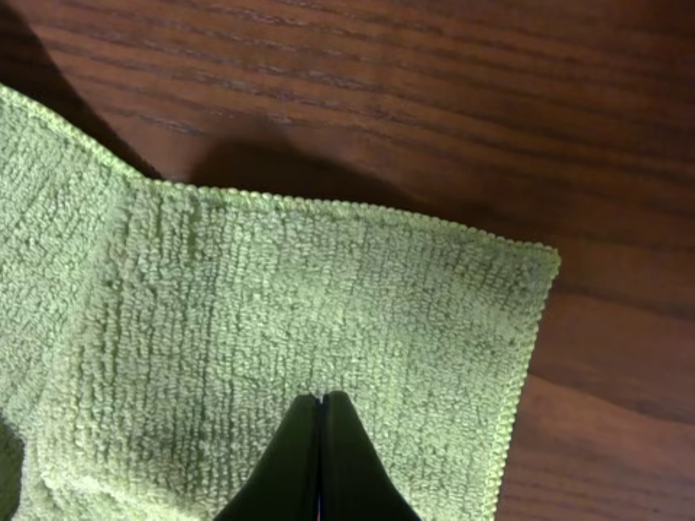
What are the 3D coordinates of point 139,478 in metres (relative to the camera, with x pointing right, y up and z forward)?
(-0.055, -0.058, 0.122)

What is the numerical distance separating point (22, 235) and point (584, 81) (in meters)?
0.17

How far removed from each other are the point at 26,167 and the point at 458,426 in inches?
5.99

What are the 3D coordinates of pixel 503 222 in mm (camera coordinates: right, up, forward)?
(44, 11, 136)

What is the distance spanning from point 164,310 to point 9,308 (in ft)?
0.22

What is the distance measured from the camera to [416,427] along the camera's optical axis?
0.459ft

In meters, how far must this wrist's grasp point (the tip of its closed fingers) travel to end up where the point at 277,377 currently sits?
0.04

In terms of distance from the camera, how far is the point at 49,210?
0.457ft

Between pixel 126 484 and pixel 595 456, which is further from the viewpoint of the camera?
pixel 595 456

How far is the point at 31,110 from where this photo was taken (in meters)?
0.13

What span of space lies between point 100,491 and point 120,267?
63mm

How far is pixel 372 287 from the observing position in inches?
5.18

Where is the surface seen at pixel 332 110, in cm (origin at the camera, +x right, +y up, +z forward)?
(-0.5, 4.3, 13.5)

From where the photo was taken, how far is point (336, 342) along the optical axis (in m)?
0.13

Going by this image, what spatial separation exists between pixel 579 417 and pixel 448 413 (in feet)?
0.13

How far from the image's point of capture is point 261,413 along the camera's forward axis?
13.2 cm

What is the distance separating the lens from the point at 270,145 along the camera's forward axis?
137mm

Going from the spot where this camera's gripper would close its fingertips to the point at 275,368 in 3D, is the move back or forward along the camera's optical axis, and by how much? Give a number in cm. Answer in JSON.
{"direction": "forward", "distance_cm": 3.8}

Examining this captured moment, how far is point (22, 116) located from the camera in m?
0.13

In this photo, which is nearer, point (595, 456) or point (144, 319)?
point (144, 319)

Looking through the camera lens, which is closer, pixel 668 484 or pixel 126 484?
pixel 126 484

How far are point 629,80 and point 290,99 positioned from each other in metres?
0.09

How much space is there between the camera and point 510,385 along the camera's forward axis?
0.14 metres

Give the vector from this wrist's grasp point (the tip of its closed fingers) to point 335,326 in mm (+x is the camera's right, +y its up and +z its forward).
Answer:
(2, 16, 38)

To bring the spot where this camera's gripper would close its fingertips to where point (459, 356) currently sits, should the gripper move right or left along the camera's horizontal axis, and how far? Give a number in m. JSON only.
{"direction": "right", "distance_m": 0.038}
